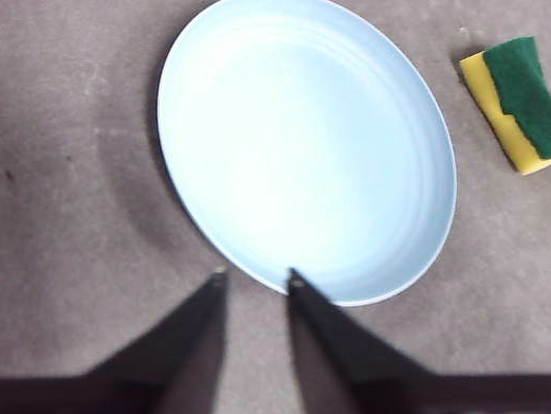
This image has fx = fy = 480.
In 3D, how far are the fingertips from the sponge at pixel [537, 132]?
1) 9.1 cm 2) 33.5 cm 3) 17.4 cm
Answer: 2
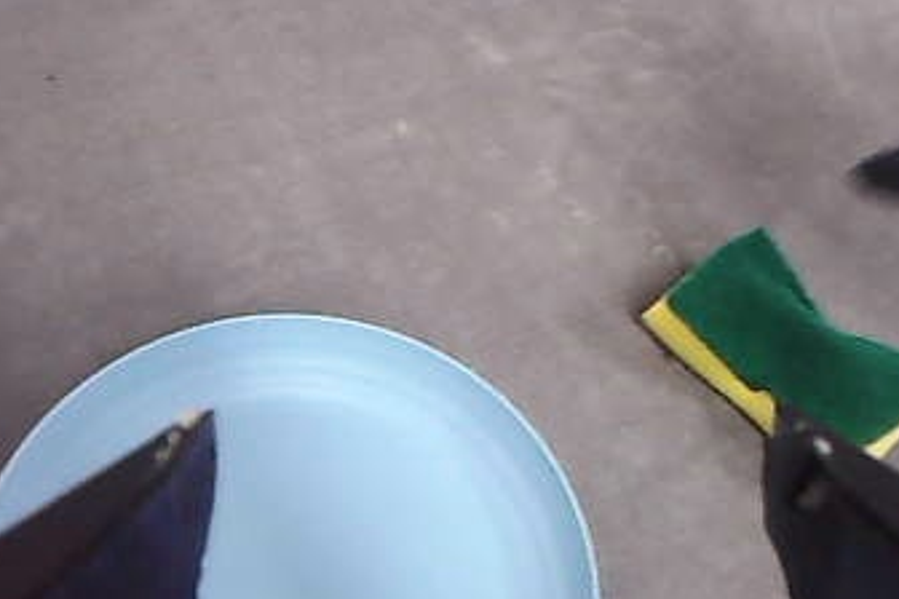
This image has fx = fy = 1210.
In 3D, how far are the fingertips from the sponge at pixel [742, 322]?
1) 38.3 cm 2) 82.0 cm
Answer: 1
